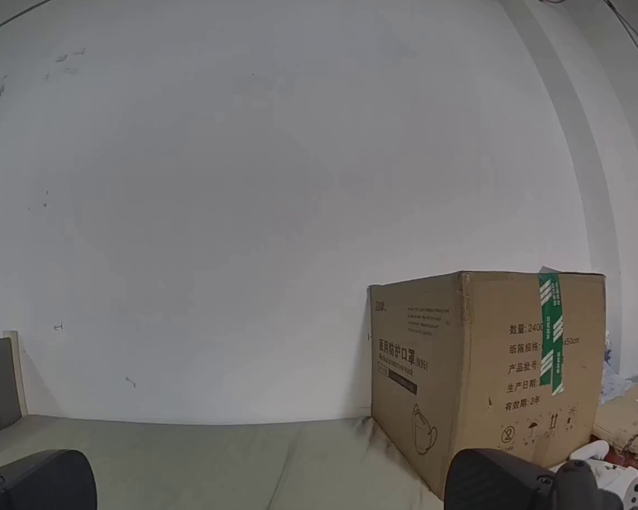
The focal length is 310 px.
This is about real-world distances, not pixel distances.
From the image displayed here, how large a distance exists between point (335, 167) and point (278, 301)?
574 mm

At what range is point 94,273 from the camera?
1.011 meters

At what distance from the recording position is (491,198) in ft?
4.417

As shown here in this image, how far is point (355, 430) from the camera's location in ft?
3.074

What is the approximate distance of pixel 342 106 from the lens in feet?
4.219

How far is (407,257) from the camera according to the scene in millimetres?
1228

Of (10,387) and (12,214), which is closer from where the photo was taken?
(10,387)

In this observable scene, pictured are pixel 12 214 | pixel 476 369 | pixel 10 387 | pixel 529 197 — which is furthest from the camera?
pixel 529 197

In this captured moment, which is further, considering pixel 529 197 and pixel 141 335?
pixel 529 197

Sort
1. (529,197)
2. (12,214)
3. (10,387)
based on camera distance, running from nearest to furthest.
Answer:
1. (10,387)
2. (12,214)
3. (529,197)

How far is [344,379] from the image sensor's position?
111.0cm

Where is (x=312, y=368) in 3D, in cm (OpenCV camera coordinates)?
(-1.6, 41.5, 109.7)

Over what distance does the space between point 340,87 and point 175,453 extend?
5.067ft

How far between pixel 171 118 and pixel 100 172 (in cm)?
37.5

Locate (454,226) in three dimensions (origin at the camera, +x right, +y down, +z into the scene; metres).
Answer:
(0.582, -0.134, 1.287)

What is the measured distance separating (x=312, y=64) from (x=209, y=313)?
1185 millimetres

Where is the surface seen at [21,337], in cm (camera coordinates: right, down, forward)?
(-127.1, 30.6, 89.4)

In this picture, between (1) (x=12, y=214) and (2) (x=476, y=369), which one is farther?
(1) (x=12, y=214)

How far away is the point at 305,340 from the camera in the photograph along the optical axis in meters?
1.111

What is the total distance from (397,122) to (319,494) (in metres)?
1.390

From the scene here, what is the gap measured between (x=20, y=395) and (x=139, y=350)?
0.663 meters

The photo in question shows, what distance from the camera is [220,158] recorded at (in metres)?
1.166

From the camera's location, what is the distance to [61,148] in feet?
3.485
